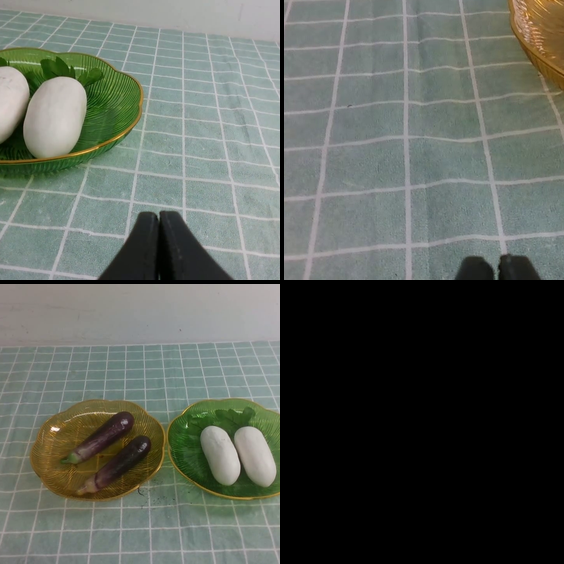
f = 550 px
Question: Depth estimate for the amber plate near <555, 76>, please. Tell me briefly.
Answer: Roughly 332 millimetres from the viewpoint.

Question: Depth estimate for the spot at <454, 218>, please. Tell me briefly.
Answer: Approximately 285 millimetres.

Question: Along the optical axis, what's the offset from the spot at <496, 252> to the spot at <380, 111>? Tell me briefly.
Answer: by 94 millimetres

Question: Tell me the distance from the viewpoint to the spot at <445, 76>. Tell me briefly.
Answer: The camera is 386 millimetres from the spot at <445, 76>.

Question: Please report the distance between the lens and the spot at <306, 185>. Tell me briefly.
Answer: Around 315 millimetres.

